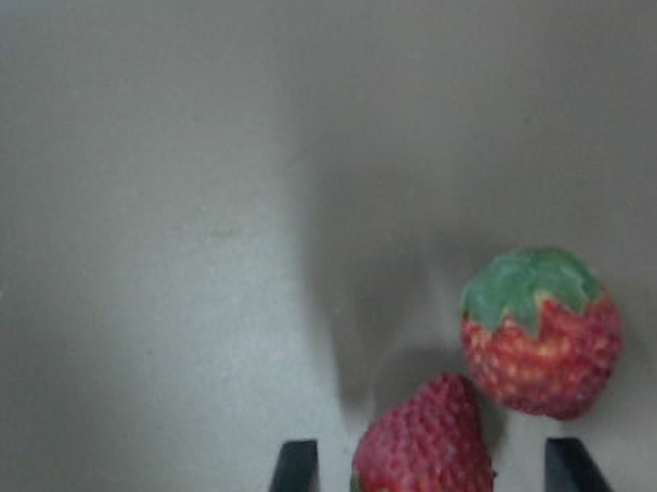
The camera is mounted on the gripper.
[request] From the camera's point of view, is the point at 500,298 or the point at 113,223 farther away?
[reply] The point at 113,223
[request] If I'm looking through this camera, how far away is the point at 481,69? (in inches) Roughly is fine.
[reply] Approximately 6 in
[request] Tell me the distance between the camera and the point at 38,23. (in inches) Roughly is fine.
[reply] Approximately 7 in
